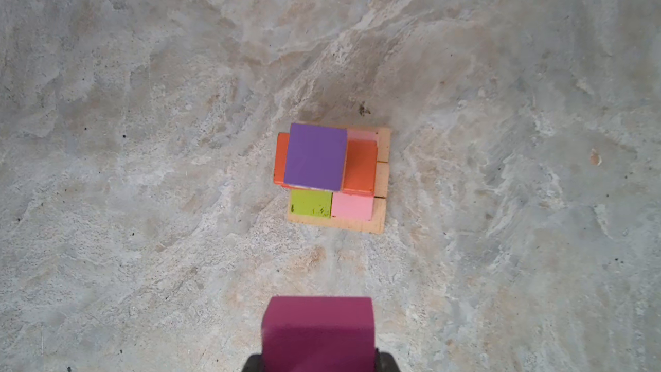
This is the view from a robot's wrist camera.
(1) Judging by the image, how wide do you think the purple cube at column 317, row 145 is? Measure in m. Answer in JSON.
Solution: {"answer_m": 0.030}
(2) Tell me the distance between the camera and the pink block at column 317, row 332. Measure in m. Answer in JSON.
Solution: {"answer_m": 0.097}
